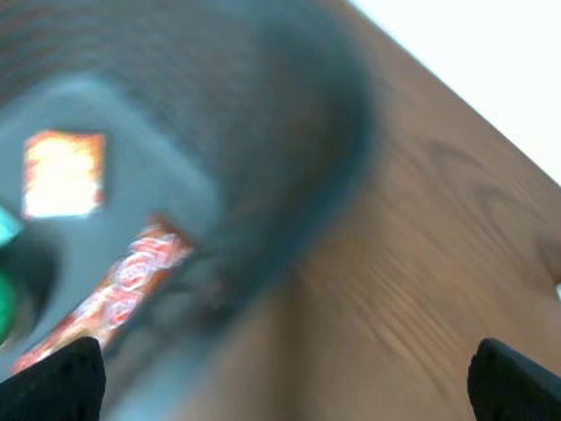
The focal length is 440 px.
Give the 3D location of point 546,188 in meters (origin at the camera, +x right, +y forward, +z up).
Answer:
(0.379, 0.622, 0.031)

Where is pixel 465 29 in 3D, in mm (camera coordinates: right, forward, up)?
(225, 531, 221)

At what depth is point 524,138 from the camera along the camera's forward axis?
59.8 centimetres

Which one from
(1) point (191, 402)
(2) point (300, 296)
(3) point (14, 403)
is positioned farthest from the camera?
(2) point (300, 296)

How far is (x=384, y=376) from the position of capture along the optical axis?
1.621 feet

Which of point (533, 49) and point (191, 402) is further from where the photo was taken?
point (533, 49)

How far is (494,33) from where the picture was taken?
1.677 feet

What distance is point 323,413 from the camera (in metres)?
0.466

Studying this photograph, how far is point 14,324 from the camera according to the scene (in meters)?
0.378

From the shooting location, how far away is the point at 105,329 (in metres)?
0.384

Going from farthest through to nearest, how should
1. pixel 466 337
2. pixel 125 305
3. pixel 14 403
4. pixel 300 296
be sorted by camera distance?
pixel 466 337 > pixel 300 296 > pixel 125 305 > pixel 14 403

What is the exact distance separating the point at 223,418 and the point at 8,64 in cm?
37.0

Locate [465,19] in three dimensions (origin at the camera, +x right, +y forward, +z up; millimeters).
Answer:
(221, 522, 228)

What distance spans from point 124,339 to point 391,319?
29.4 cm

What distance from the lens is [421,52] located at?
59.7 centimetres

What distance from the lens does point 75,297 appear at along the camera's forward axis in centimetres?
39.5

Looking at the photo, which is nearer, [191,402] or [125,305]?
[125,305]

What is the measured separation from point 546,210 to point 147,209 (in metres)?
0.534

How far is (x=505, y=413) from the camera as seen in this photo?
0.262 feet

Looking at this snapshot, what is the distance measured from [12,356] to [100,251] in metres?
0.110

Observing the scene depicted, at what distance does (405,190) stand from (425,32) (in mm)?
209

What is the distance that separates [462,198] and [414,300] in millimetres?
157

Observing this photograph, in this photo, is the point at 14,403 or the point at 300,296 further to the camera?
the point at 300,296
